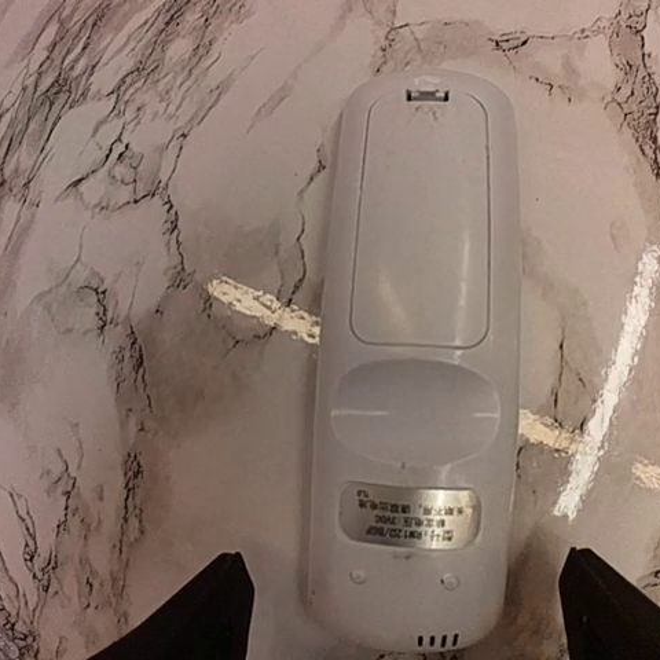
Input: Between the small silver label and the long rectangular battery cover at (420, 220), which one has the shorter length in reality?
Output: small silver label
Input: Which way, up or down in the image, would the slim white plastic remote control have to slide to end up at the small silver label?
Output: down
Input: Image-space vertical direction of the long rectangular battery cover at (420, 220) relative to the small silver label: up or down?
Output: up
